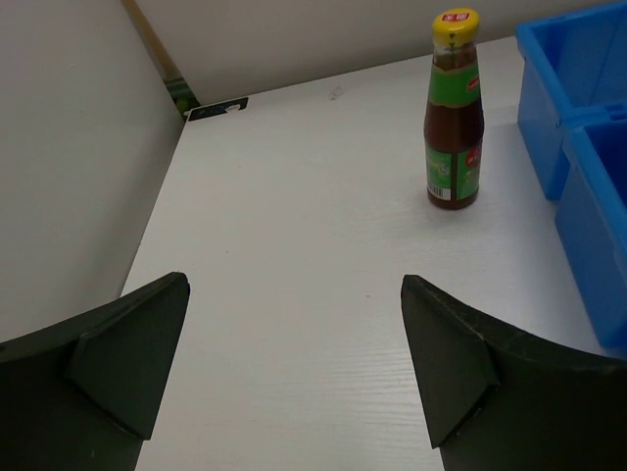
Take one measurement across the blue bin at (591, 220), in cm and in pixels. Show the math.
Real span ≈ 15.4 cm
Edges: (591, 124), (591, 321)
Span in pixels = 321 − 124 = 197 px
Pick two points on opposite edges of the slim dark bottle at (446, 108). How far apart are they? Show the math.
Real span ≈ 4.4 cm
Edges: (427, 108), (481, 108)
Span in pixels = 481 − 427 = 54 px
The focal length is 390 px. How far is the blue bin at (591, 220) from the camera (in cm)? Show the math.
Distance = focal length × real span ÷ span in pixels = 390 × 15.4 ÷ 197 = 30.5 cm
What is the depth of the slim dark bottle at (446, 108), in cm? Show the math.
Distance = focal length × real span ÷ span in pixels = 390 × 4.4 ÷ 54 = 31.8 cm
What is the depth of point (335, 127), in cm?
54.7
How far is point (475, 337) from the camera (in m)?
0.08
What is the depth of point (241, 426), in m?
0.34
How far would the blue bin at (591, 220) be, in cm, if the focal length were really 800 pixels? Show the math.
Distance = focal length × real span ÷ span in pixels = 800 × 15.4 ÷ 197 = 62.5 cm
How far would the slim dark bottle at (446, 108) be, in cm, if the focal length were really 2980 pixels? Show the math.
Distance = focal length × real span ÷ span in pixels = 2980 × 4.4 ÷ 54 = 242.8 cm
